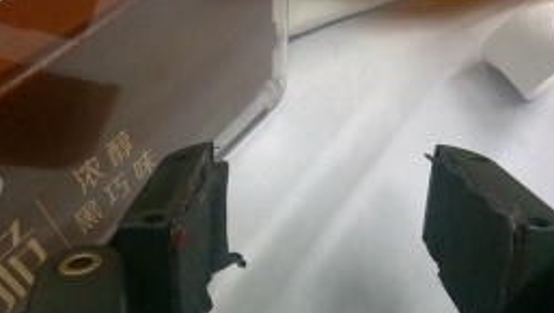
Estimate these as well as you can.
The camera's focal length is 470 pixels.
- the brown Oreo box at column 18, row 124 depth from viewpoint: 8.1 centimetres
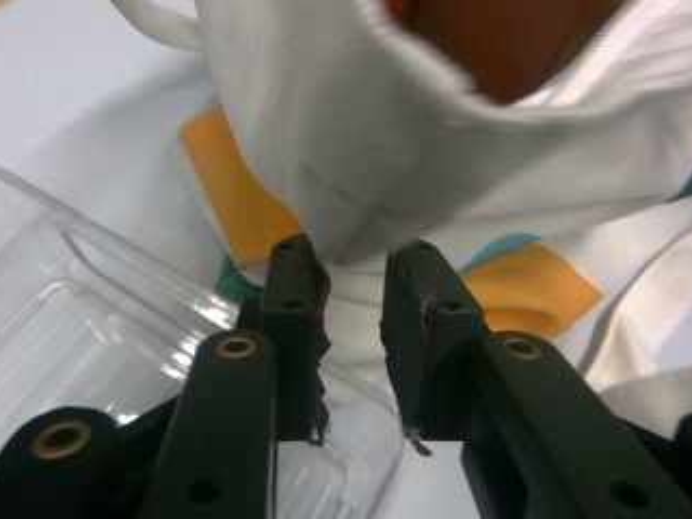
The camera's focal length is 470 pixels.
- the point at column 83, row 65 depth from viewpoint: 27.0 centimetres
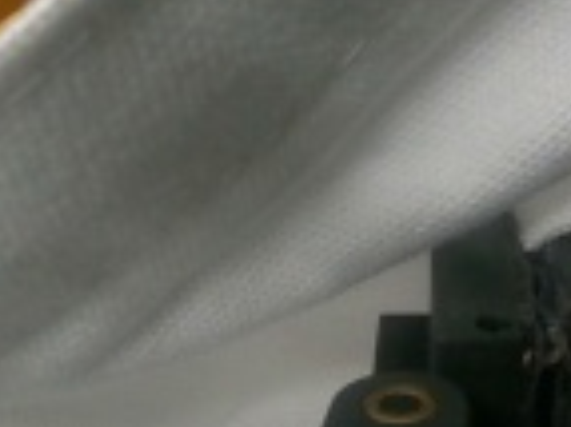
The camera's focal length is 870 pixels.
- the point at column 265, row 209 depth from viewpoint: 9.3 centimetres
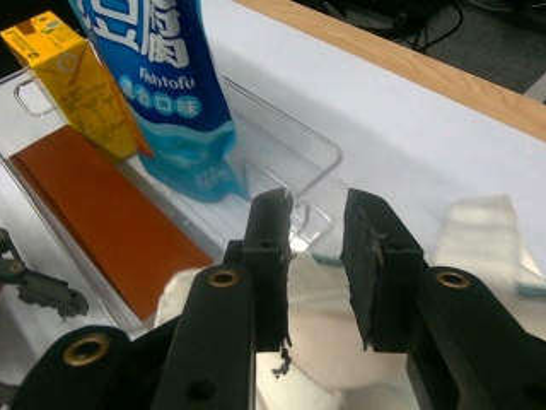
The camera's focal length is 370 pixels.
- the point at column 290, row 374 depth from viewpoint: 17.1 centimetres
